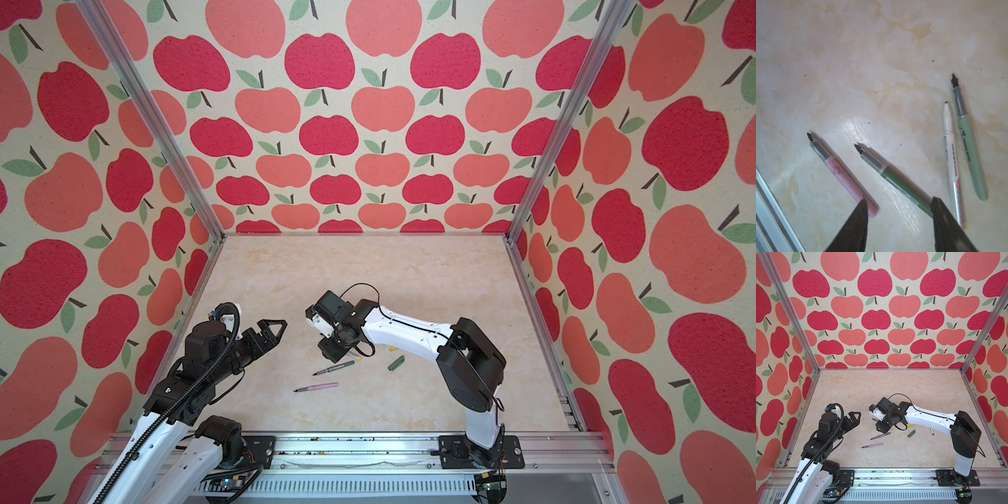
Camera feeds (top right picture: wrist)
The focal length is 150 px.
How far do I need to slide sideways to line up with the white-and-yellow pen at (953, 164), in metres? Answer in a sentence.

Measured sideways from the fingers, the position of the white-and-yellow pen at (953, 164) is 0.056 m right.

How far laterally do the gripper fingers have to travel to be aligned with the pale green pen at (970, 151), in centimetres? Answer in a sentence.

With respect to the gripper tips, the lateral displacement of the pale green pen at (970, 151) is 7.2 cm right.

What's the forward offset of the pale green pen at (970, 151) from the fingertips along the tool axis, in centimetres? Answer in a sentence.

The approach-axis offset between the TCP and the pale green pen at (970, 151) is 5.9 cm.

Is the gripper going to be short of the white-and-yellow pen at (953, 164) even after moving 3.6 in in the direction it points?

No.

